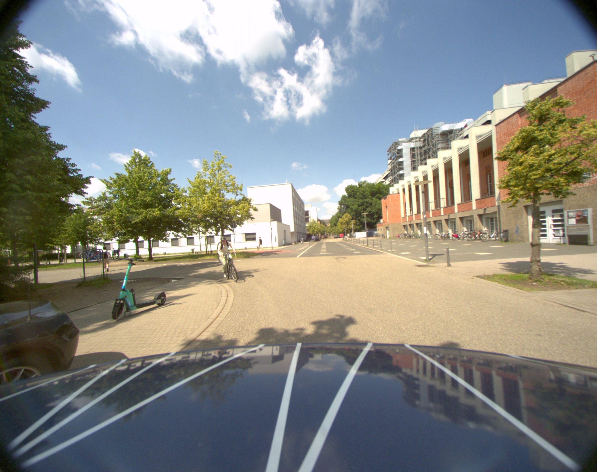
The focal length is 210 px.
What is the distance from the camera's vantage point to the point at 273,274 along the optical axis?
30.6 ft

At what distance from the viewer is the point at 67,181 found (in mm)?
8049

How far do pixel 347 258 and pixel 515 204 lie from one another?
28.8 ft

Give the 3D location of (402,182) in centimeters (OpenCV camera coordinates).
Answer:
(2052, -1110, 4176)

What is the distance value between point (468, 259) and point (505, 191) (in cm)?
543

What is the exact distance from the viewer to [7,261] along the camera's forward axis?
6.46 meters

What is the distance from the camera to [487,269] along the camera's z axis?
766 centimetres

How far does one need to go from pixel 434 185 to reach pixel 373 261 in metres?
30.1

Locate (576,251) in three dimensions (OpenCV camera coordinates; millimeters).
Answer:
(12479, 596, 9441)

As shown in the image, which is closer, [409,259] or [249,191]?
[409,259]

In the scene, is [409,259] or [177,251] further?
[177,251]

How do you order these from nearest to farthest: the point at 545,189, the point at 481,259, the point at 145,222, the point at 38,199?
the point at 545,189, the point at 38,199, the point at 481,259, the point at 145,222

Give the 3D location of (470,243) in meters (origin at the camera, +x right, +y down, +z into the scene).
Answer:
(14.25, 0.40, 17.49)

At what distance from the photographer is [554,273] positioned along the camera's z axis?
250 inches

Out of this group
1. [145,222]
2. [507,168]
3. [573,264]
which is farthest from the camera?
[145,222]

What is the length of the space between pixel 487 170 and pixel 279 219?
112 feet

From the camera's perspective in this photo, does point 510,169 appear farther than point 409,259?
No

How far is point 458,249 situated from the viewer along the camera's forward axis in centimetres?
1389

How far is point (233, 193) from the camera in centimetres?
1702

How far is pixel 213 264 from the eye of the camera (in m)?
14.8

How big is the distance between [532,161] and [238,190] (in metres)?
17.9

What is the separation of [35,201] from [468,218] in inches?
1251

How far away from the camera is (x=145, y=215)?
16.5 m
